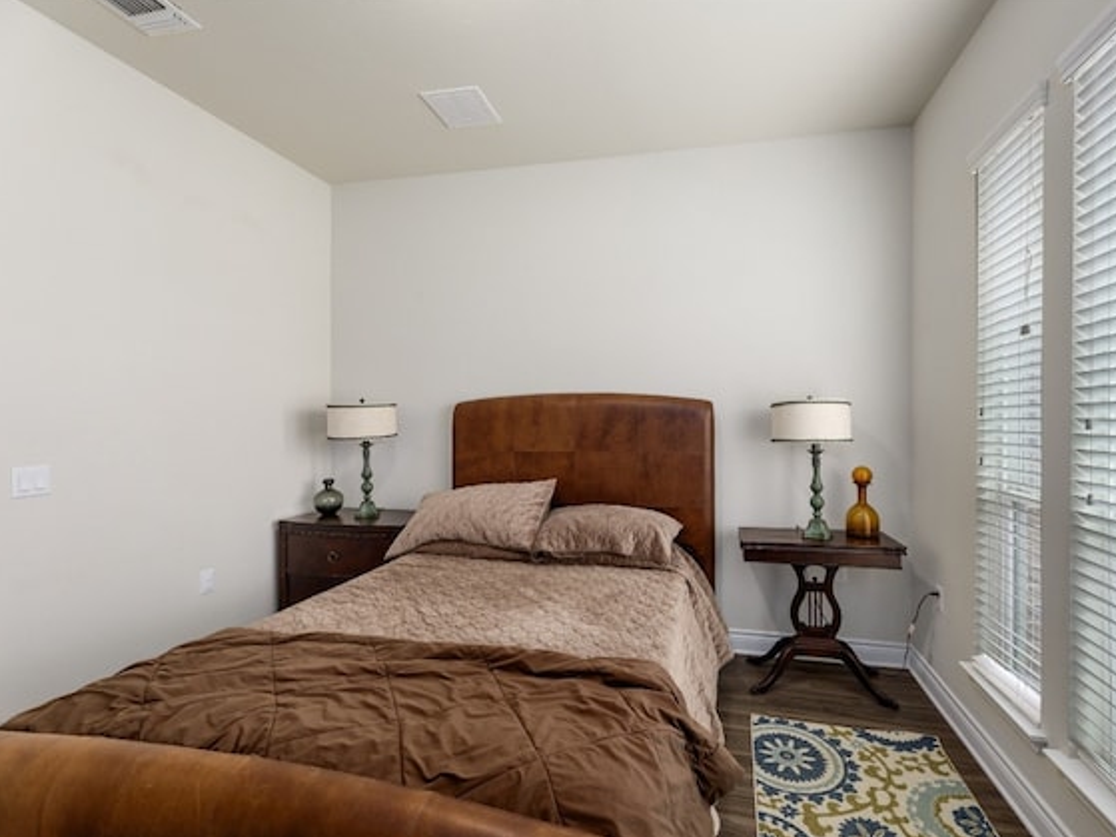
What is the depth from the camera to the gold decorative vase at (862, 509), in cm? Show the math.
Edges: (863, 465), (862, 540)
True size across the line of sight ≈ 35.8 cm
Size in the image = √((863 - 862)² + (540 - 465)²) = 75 px
Focal length ≈ 550 px
Depth = focal length × true size / size in the image = 550 × 35.8 / 75 = 262.5 cm
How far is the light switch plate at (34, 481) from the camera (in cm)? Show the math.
Edges: (11, 481), (52, 481)
True size across the line of sight ≈ 15.0 cm
Size in the image = 52 - 11 = 41 px
Depth = focal length × true size / size in the image = 550 × 15.0 / 41 = 201.2 cm
